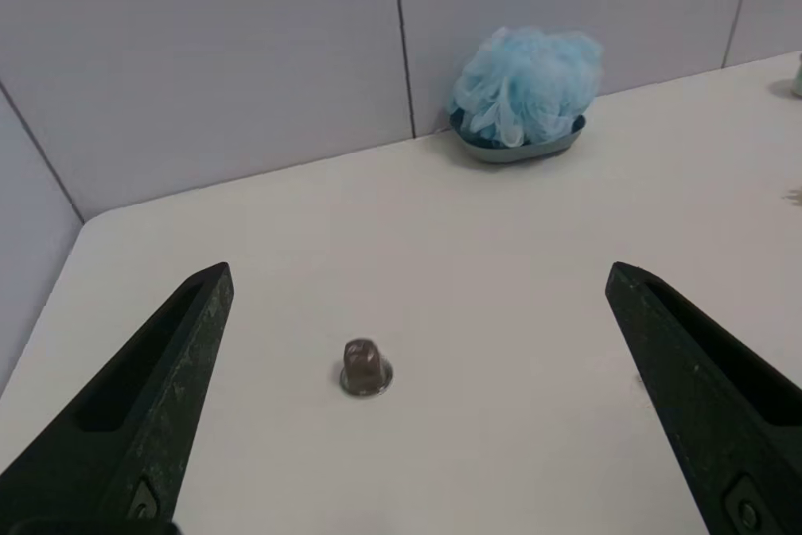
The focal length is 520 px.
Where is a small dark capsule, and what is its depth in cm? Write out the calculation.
Position in the image: (365, 369)
Opposite edges: (362, 396), (372, 340)
Size in pixels = sqrt((372 - 362)**2 + (396 - 340)**2) = 57 px
Physical size ~ 3.7 cm
Distance = focal length * physical size / size in pixels = 520 * 3.7 / 57 = 33.8 cm
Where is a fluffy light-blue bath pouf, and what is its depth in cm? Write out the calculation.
Position in the image: (524, 83)
Opposite edges: (455, 82), (593, 101)
Size in pixels = sqrt((593 - 455)**2 + (101 - 82)**2) = 139 px
Physical size ~ 13.6 cm
Distance = focal length * physical size / size in pixels = 520 * 13.6 / 139 = 50.9 cm
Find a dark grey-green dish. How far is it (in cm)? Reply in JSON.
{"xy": [523, 149], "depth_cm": 51.4}
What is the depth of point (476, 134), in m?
0.54
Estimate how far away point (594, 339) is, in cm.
33.3
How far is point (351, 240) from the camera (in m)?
0.47
